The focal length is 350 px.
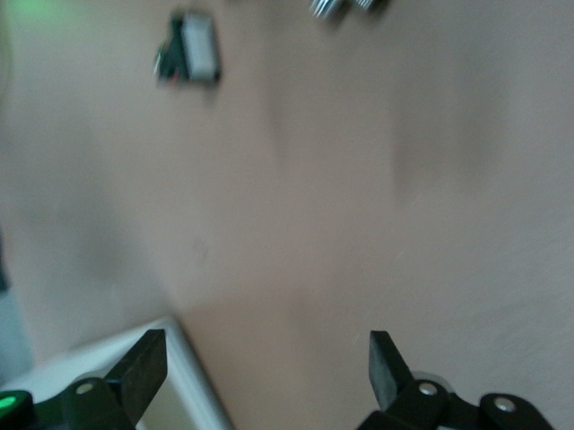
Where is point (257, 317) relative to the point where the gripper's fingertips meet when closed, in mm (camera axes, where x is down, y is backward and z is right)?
(34, -174, -21)

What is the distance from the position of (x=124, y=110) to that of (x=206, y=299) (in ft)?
0.711

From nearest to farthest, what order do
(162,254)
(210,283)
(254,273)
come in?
(254,273) < (210,283) < (162,254)

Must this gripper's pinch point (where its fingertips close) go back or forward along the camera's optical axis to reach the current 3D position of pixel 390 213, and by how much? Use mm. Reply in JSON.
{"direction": "forward", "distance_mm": 80}

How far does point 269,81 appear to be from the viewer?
266 millimetres

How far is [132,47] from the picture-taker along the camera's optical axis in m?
0.332

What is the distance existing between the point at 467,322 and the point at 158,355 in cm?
20.0

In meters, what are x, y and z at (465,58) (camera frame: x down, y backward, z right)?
(-0.093, -0.199, 0.101)

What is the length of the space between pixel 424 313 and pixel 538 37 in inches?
7.13

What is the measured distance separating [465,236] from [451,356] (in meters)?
0.091

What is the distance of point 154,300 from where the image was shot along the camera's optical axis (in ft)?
1.382

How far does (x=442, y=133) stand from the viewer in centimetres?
21.5

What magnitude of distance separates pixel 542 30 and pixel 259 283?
0.268 m

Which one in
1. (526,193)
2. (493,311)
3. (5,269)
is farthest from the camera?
(5,269)

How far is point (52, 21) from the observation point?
0.384 meters

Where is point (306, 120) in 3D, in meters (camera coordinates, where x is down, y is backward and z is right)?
(-0.073, -0.259, 0.012)

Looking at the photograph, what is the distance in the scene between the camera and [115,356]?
0.357 m

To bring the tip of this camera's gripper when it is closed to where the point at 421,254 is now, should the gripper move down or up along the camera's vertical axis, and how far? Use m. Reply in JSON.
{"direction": "up", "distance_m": 0.037}

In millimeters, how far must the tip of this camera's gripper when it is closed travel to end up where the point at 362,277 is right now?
125

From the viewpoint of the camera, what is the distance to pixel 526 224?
0.669 feet

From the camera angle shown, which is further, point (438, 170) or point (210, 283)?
point (210, 283)

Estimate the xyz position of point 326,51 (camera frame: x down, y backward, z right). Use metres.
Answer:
(-0.115, -0.238, 0.026)

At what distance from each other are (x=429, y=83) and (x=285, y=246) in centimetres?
16.4

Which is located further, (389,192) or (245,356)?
(245,356)

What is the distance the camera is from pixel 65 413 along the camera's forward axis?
0.097 m

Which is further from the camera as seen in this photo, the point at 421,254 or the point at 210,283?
the point at 210,283

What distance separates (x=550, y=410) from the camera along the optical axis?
0.223 m
